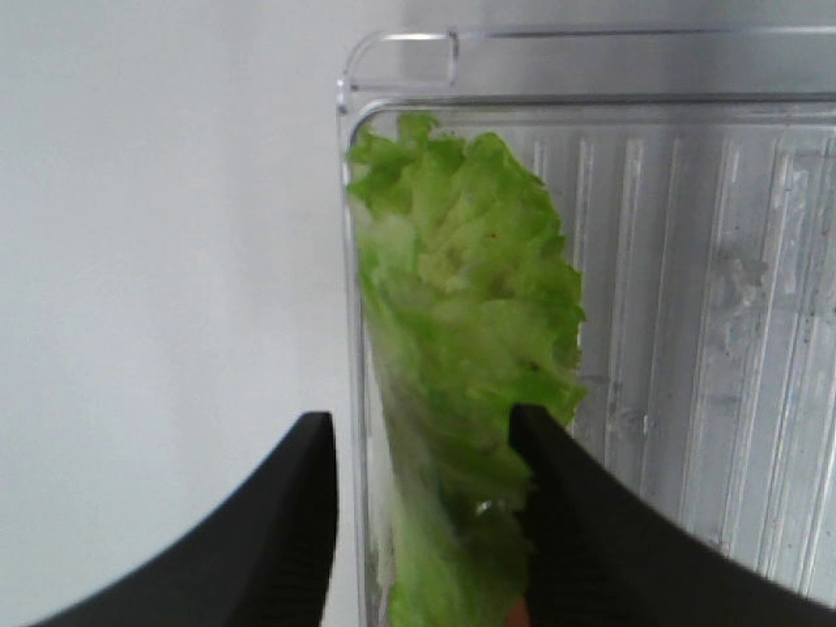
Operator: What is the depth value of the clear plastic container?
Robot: 158 millimeters
